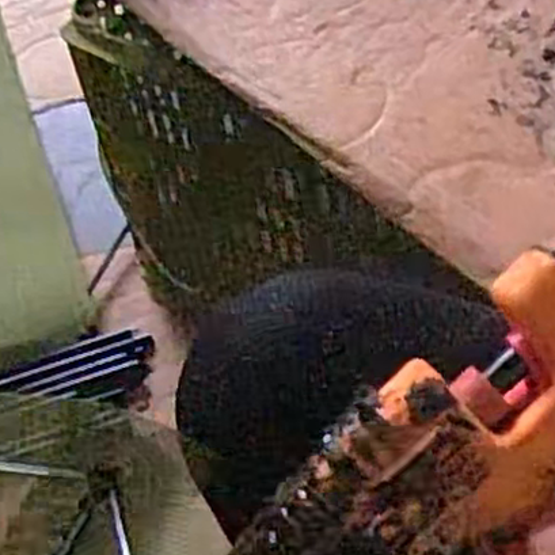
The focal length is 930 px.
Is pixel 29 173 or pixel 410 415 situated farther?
pixel 29 173

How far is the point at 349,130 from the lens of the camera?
0.580 meters

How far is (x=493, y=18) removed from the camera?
63.4 centimetres

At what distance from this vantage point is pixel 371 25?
646 millimetres

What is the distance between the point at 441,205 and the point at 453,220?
0.041 feet

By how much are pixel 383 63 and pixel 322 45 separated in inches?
1.86

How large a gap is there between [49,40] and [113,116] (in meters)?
0.527

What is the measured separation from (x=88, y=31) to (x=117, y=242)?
0.288 m

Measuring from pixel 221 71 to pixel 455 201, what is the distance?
19.5cm

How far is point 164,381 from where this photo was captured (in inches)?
34.70

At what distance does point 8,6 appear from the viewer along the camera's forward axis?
1.266 meters

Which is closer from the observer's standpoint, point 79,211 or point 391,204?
point 391,204

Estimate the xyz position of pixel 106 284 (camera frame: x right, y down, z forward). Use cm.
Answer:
(-16.6, 0.6, 94.0)

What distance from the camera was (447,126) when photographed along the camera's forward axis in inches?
22.64

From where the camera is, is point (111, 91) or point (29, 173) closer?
point (111, 91)

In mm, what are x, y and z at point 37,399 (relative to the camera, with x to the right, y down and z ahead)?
(-212, 109, 865)

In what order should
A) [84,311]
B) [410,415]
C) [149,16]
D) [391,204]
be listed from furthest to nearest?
[84,311], [149,16], [391,204], [410,415]

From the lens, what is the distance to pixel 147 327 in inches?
35.62

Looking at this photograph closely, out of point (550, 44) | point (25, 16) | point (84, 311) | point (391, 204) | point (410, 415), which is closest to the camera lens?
point (410, 415)

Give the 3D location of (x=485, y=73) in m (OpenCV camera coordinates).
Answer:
(0.136, -0.134, 0.599)

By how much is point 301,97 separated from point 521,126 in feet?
0.467

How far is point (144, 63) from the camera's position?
72.1cm

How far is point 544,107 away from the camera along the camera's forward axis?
1.890 ft
